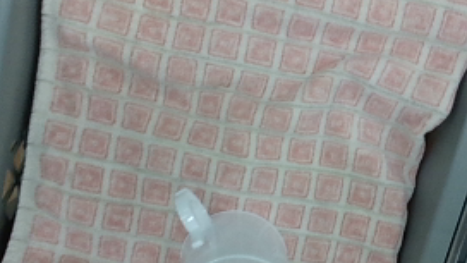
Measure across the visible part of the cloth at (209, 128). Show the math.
Actual size ≈ 25.1 cm
Edge pixels: (35, 98), (418, 164)
Size in the image = √((418 − 35)² + (164 − 98)²) = 389 px
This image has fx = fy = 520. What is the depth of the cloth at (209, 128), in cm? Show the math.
Depth = focal length × actual size / size in the image = 520 × 25.1 / 389 = 33.6 cm
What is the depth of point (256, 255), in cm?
28.7
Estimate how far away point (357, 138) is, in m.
0.34
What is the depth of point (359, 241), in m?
0.36
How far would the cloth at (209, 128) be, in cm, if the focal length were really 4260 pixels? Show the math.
Depth = focal length × actual size / size in the image = 4260 × 25.1 / 389 = 274.9 cm
